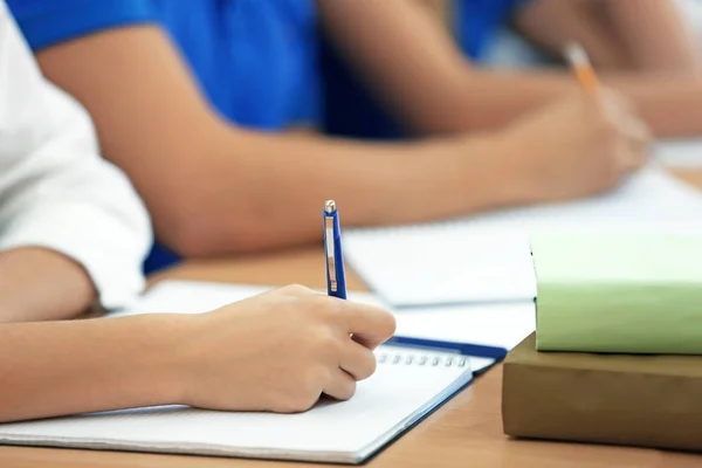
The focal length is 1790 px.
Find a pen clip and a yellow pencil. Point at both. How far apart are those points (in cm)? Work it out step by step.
Pen clip: pixel (330, 253), depth ≈ 90.0 cm
Yellow pencil: pixel (582, 67), depth ≈ 147.9 cm
Gap in the image plane ≈ 24.9 cm
Depth gap = 147.9 - 90.0 = 57.9 cm
Straight-line distance = √(gap in the image plane² + depth gap²) = √(24.9² + 57.9²) = 63.0 cm
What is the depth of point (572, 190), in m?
1.39
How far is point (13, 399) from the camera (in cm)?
90.2
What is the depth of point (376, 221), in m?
1.31
